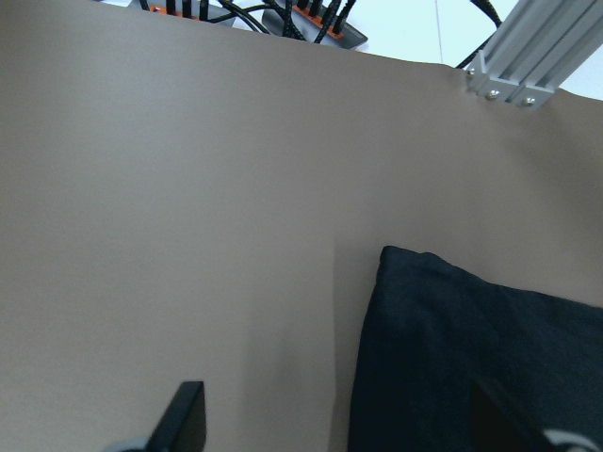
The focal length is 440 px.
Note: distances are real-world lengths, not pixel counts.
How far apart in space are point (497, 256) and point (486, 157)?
0.271 feet

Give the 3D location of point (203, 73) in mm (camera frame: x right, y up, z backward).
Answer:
(-72, 113, -320)

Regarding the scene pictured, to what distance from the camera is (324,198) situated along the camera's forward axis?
0.982ft

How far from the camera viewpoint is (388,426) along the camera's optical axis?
0.785 feet

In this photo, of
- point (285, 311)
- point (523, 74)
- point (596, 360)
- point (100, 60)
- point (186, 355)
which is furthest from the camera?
point (523, 74)

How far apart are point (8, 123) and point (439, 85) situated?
1.030 ft

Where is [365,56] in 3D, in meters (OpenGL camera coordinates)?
(0.051, 0.138, -0.353)

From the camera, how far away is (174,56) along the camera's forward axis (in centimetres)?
32.1

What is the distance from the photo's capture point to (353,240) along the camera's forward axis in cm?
29.0

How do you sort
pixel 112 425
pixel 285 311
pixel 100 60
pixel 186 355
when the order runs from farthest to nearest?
pixel 100 60
pixel 285 311
pixel 186 355
pixel 112 425

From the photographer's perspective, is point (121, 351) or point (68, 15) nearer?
point (121, 351)

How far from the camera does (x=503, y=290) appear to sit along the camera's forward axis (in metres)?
0.294

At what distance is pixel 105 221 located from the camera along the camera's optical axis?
0.865 ft

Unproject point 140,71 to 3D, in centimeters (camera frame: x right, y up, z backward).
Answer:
(-11.4, 11.2, -31.1)

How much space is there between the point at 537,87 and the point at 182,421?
14.17 inches

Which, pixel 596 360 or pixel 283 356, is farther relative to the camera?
pixel 596 360

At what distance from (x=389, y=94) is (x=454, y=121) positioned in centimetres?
5.6

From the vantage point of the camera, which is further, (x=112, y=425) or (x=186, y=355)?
(x=186, y=355)

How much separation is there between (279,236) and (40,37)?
22.1cm

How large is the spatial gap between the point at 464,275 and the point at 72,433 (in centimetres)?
24.3

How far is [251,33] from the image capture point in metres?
0.341

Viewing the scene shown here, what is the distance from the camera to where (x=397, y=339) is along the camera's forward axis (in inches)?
10.36

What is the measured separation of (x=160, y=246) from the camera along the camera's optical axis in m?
0.264
